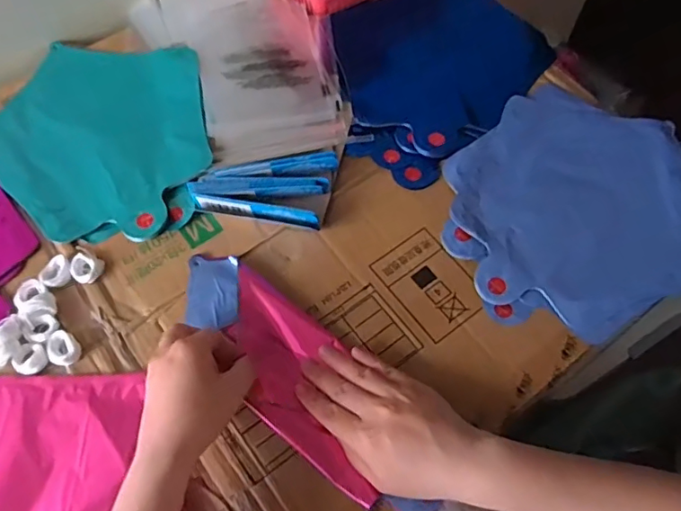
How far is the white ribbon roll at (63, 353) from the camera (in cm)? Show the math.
Endpoints: (48, 337), (76, 363)
True span: about 3.1 cm
Span in pixels = sqrt((76 - 48)^2 + (363 - 337)^2) = 38 px
Focal length: about 550 px
Depth = focal length * true span / span in pixels = 550 * 3.1 / 38 = 44.9 cm
